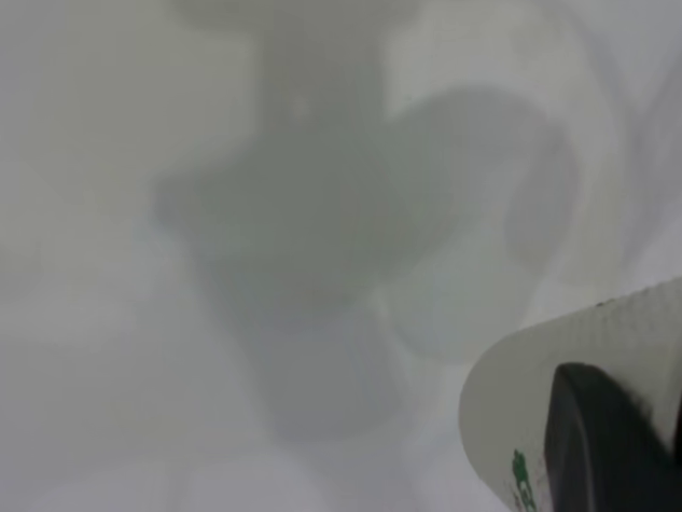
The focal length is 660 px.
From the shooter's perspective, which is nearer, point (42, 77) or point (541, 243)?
point (42, 77)

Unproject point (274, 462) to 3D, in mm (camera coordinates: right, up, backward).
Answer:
(-34, -106, -337)

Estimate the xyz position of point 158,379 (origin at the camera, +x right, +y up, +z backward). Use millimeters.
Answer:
(-88, -60, -322)

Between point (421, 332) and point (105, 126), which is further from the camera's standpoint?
point (421, 332)

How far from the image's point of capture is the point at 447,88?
28.8 centimetres

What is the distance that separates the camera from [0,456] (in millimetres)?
331

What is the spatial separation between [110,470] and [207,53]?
0.687ft

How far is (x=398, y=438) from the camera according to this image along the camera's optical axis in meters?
0.335

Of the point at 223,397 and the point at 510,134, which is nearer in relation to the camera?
the point at 510,134

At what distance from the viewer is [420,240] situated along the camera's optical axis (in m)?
0.306

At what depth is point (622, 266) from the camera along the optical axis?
31.3cm

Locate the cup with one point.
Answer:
(537,385)

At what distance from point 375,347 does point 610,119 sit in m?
0.149

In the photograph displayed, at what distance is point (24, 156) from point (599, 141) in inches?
9.91

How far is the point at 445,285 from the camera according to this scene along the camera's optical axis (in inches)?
12.31

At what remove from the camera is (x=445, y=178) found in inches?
11.76

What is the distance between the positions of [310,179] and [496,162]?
0.084m

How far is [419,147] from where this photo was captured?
0.294m
